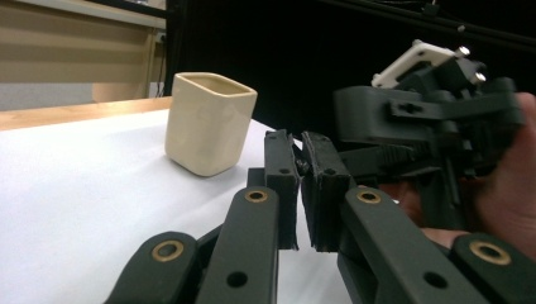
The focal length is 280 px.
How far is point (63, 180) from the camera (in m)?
0.266
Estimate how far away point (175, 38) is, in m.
1.449
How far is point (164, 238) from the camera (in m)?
0.062
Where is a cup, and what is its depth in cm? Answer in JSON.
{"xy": [209, 124], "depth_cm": 30.5}
